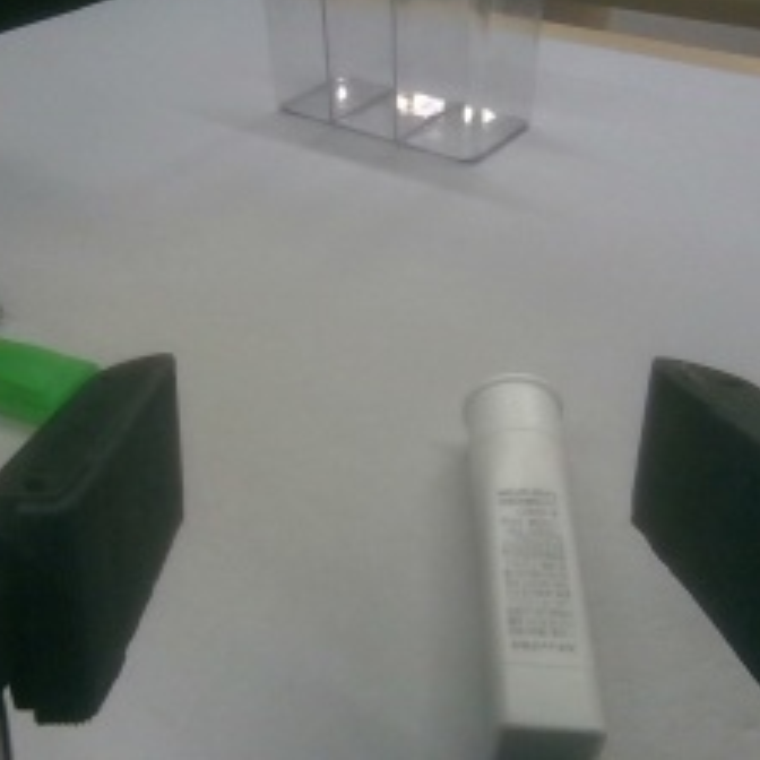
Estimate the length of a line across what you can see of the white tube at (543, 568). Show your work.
Physical span: about 1.9 cm
Opposite edges: (486, 574), (577, 565)
Span in pixels = sqrt((577 - 486)^2 + (574 - 565)^2) = 91 px
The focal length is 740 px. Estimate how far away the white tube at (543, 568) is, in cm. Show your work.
Depth = focal length * physical span / span in pixels = 740 * 1.9 / 91 = 15.5 cm
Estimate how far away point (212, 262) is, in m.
0.29
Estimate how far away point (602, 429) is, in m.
0.21
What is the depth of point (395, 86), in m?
0.34
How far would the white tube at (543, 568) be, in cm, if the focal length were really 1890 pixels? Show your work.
Depth = focal length * physical span / span in pixels = 1890 * 1.9 / 91 = 39.5 cm
